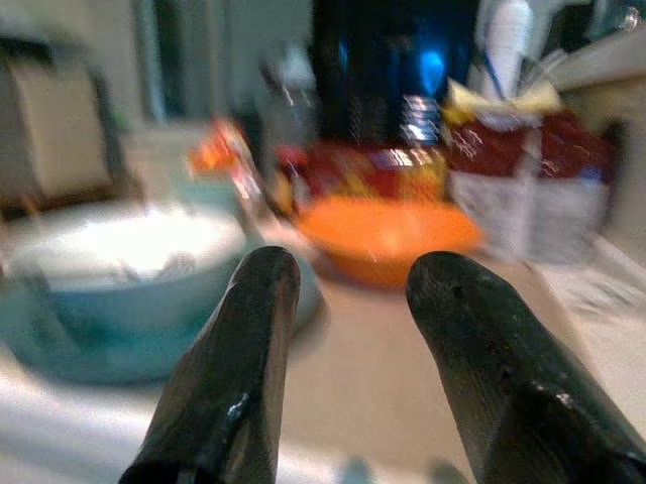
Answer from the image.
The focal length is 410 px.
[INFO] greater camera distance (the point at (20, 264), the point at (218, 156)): The point at (218, 156)
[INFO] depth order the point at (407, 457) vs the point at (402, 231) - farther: The point at (402, 231)
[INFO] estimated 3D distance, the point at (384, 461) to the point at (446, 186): 36.1 cm
